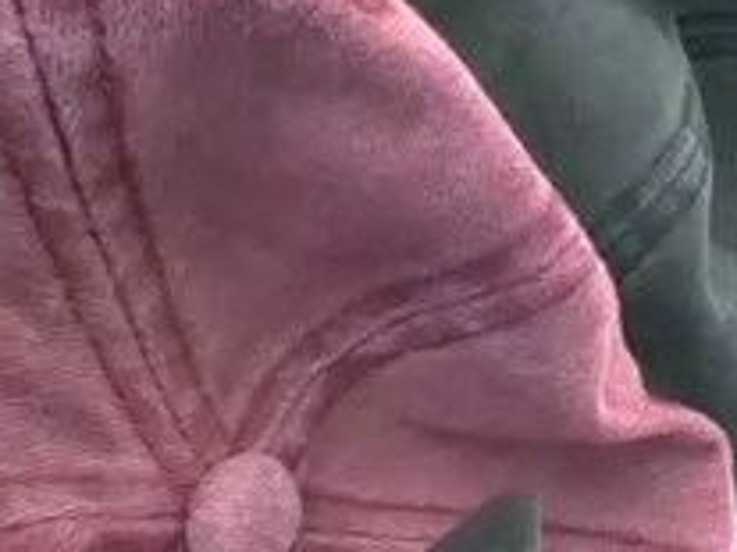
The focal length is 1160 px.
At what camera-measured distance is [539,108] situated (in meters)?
0.19

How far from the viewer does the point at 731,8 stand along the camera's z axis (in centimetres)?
20.9

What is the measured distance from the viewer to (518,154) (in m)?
0.14

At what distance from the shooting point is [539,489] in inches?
6.11

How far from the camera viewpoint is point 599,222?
0.19m

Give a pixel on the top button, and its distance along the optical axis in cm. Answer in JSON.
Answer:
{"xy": [243, 518], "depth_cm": 14.2}

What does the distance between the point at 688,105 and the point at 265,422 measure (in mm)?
95

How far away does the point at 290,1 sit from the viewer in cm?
12.2

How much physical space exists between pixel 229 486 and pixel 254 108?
1.79 inches

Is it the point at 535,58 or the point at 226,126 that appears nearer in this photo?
the point at 226,126

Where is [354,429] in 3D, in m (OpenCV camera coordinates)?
(-0.001, 0.020, 0.154)

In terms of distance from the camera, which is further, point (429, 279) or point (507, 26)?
point (507, 26)

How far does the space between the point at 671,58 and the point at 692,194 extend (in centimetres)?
2.7

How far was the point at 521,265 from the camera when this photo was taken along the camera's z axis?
139 mm

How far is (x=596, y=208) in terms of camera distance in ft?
0.61

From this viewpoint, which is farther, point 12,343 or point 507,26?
point 507,26

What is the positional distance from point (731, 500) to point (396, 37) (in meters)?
0.08

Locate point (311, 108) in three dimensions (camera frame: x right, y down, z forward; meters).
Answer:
(-0.005, -0.018, 0.129)
